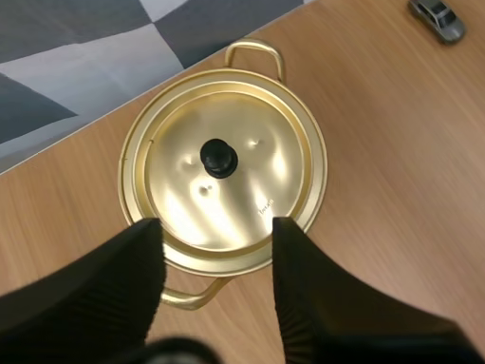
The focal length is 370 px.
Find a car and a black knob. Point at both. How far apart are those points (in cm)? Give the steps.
Car: at (426, 7), depth ≈ 37.7 cm
Black knob: at (217, 157), depth ≈ 27.5 cm
Offset across the image ≈ 25.2 cm
Depth offset = 37.7 - 27.5 = 10.2 cm
Distance = √(offset across the image² + depth offset²) = √(25.2² + 10.2²) = 27.2 cm
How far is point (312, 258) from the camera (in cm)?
8.6
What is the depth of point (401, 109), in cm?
37.0
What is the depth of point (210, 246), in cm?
29.0
